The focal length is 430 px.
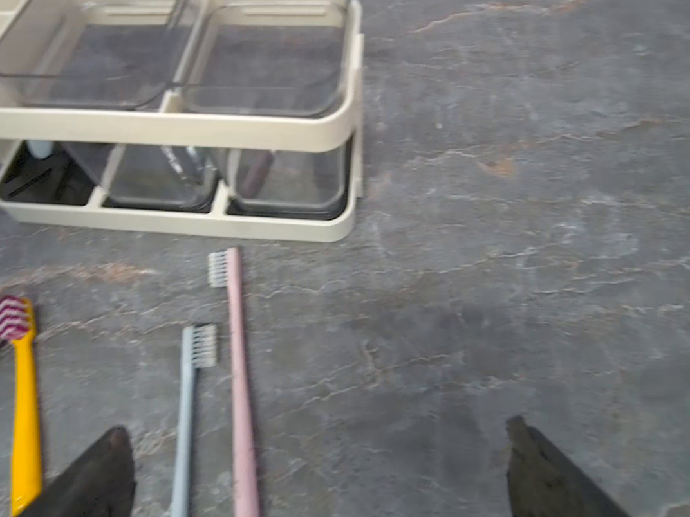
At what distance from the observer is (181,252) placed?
0.847ft

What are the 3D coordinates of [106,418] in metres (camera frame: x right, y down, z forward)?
(-0.122, 0.075, 0.222)

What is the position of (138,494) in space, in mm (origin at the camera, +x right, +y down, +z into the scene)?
(-97, 101, 208)

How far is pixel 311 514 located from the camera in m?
0.205

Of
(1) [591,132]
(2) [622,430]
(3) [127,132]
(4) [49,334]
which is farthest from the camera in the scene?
(1) [591,132]

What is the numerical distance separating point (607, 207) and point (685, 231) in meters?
0.040

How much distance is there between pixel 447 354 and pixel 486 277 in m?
0.048

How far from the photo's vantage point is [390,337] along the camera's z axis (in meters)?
0.236

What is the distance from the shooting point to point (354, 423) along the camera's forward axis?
220 millimetres

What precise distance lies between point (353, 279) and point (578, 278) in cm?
12.3

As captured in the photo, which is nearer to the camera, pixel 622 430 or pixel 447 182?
pixel 622 430

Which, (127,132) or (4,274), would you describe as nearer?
(127,132)

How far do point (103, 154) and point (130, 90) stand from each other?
0.057 metres

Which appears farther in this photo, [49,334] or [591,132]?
[591,132]

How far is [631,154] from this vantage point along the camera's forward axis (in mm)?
280

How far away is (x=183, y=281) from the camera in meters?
0.250

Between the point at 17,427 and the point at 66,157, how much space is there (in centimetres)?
15.1

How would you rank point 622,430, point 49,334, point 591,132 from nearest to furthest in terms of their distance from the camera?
point 622,430, point 49,334, point 591,132

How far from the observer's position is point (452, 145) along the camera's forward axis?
28.6cm

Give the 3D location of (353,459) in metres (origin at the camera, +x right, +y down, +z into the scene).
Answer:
(0.003, 0.086, 0.214)

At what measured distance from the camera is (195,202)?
24.9 cm

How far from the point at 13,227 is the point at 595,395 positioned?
0.347 m

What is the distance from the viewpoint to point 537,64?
1.031 feet
